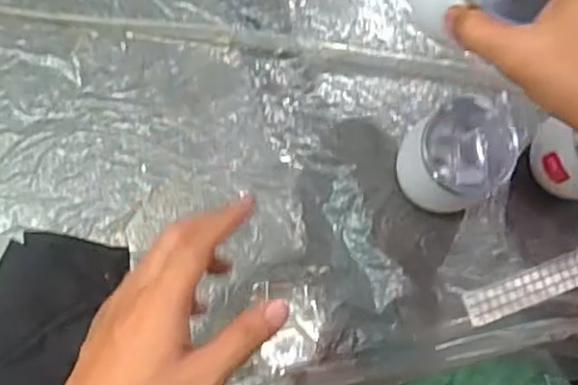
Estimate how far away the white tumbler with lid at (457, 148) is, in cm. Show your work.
Edge pixels: (396, 157), (519, 157)
Real size ≈ 10.8 cm
Apparent size = 519 - 396 = 123 px
Focal length ≈ 700 px
Distance from the camera = focal length * real size / apparent size = 700 * 10.8 / 123 = 61.5 cm
